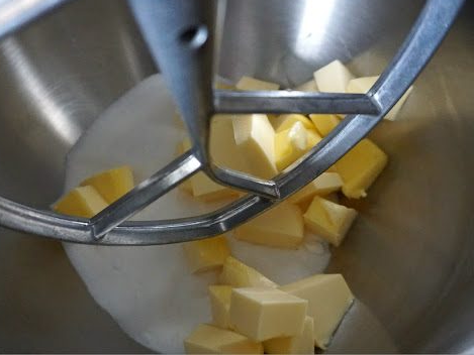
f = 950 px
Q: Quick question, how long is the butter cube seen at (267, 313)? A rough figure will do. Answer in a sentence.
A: In real life, the butter cube seen at (267, 313) is about 2 centimeters long.
